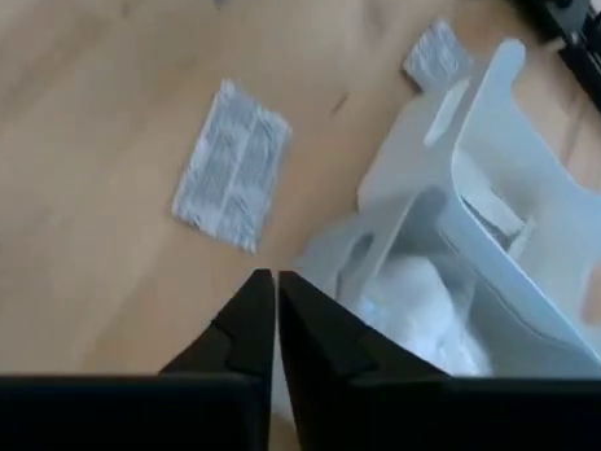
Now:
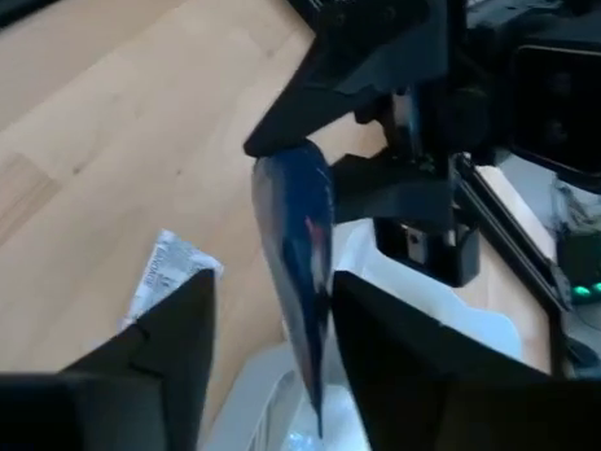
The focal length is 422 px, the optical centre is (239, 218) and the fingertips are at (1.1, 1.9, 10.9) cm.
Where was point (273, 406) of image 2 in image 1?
[344, 275]
